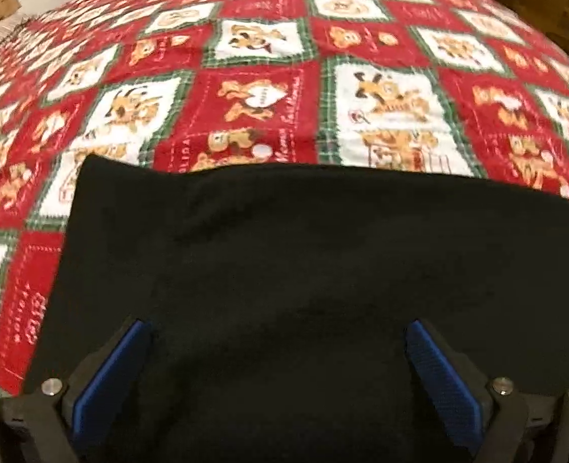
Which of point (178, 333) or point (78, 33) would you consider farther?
point (78, 33)

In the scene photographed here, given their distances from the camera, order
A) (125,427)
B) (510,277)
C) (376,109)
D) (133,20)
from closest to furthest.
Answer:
1. (125,427)
2. (510,277)
3. (376,109)
4. (133,20)

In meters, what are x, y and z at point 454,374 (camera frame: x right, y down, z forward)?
(0.048, 0.040, 0.071)

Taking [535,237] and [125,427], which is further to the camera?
[535,237]

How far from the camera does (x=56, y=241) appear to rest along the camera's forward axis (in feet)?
0.454

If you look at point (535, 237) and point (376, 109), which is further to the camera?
point (376, 109)

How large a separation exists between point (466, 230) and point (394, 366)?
0.071 metres

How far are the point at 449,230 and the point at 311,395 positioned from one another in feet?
0.300

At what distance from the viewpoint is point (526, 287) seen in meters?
0.109

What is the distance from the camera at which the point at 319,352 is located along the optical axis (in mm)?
105

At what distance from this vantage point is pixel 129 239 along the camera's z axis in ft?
0.437

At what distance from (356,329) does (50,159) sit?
0.753 ft

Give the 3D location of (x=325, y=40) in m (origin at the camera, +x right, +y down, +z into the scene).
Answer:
(0.036, -0.162, 0.226)

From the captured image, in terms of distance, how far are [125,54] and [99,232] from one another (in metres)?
0.221

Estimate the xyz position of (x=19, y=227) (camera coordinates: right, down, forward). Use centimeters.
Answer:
(-17.1, -0.2, 14.6)

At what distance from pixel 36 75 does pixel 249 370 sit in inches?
18.80

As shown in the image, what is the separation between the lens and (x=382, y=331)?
107 mm

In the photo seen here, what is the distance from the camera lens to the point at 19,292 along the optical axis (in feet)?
0.400

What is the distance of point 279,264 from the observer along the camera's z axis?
123 millimetres

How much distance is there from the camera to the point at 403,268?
117 mm

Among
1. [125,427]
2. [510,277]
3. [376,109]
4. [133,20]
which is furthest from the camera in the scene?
[133,20]

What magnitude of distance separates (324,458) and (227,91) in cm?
21.1

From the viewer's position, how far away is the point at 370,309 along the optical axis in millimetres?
111
